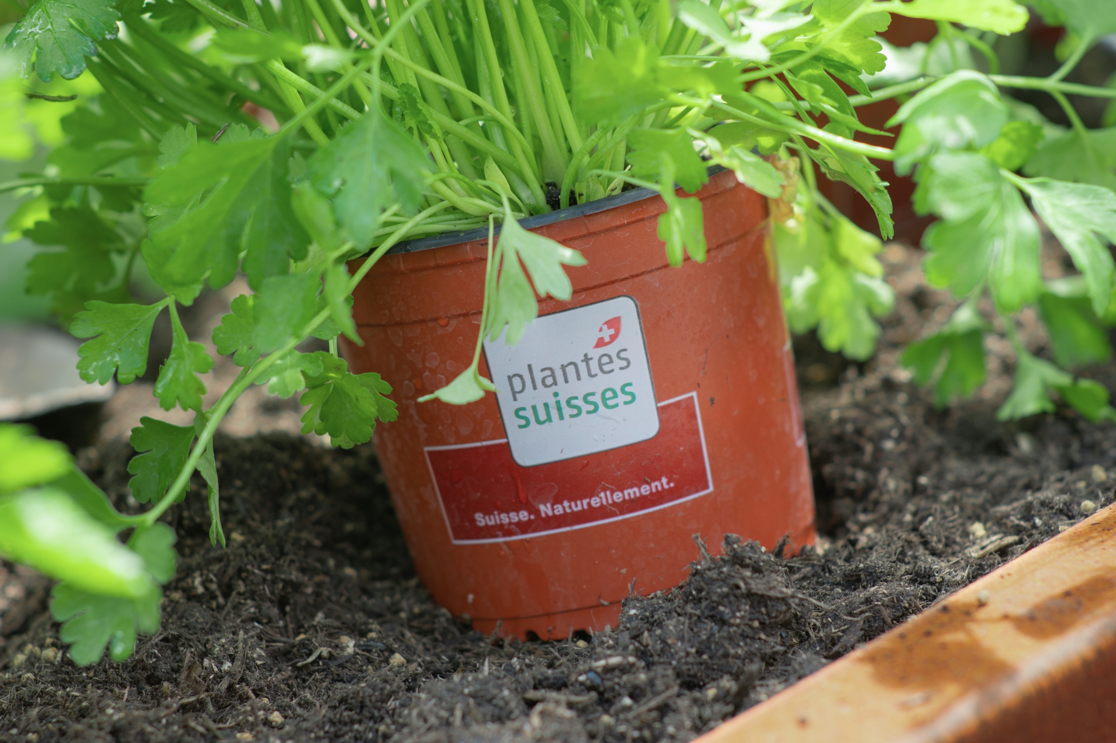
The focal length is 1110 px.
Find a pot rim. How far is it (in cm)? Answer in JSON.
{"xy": [536, 219], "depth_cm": 29.7}
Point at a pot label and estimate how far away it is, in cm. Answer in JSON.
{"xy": [571, 482], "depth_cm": 31.8}
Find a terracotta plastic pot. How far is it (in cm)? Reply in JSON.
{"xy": [588, 413], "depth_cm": 31.2}
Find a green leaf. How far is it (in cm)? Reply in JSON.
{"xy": [226, 211], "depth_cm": 26.3}
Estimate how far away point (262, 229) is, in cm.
26.3
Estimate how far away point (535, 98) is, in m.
0.307
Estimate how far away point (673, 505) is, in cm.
32.5
